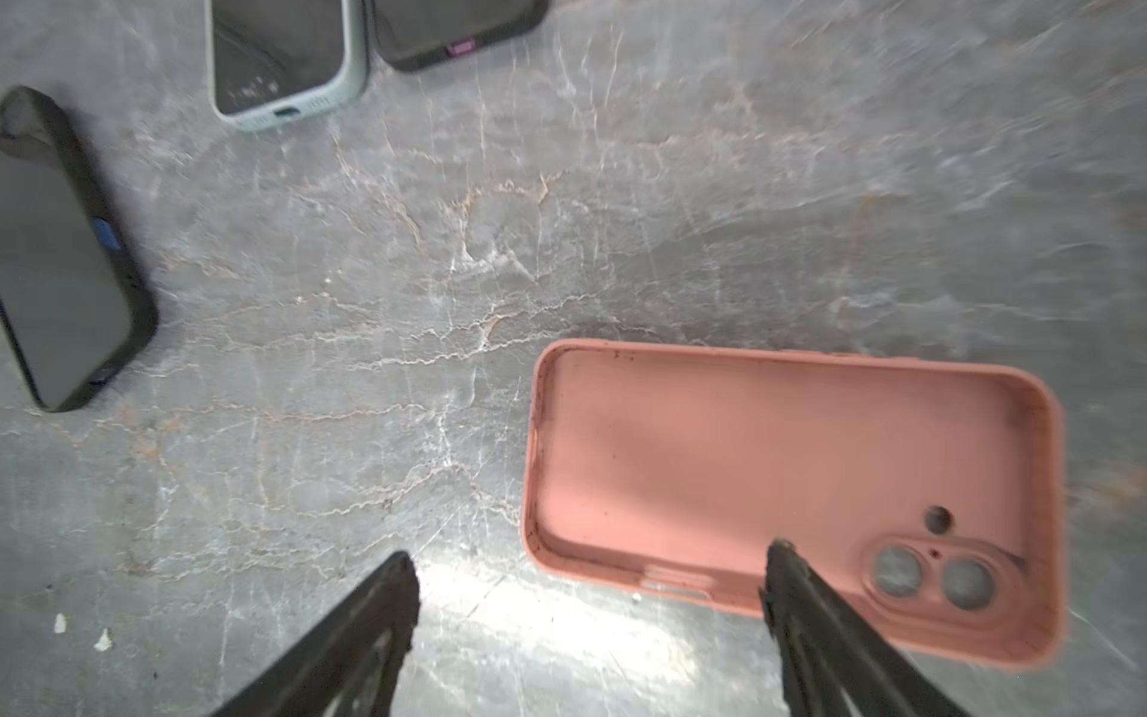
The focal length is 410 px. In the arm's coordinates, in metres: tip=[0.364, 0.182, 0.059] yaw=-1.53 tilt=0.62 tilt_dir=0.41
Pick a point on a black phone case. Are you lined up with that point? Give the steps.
Black phone case: pixel (125, 272)
Going straight down, the gripper lands at: (617, 515)
Gap right in the picture ≈ -0.230 m
Gap up in the picture ≈ 0.091 m
Picture right, in the arm's axes = (cos(yaw), sin(yaw)) = (cos(-1.53), sin(-1.53)) = (0.041, -0.999)
Picture up, in the arm's axes = (-sin(yaw), cos(yaw)) = (0.999, 0.041)
Move = gap right × picture right + gap up × picture up = -0.230 × (0.041, -0.999) + 0.091 × (0.999, 0.041) = (0.081, 0.234) m
Target = tip + move = (0.364, 0.182) + (0.081, 0.234) = (0.445, 0.416) m
Length of the move = √(0.081² + 0.234²) = 0.248 m
Lined up (within 0.02 m)? 0.248 ≥ 0.02, so no
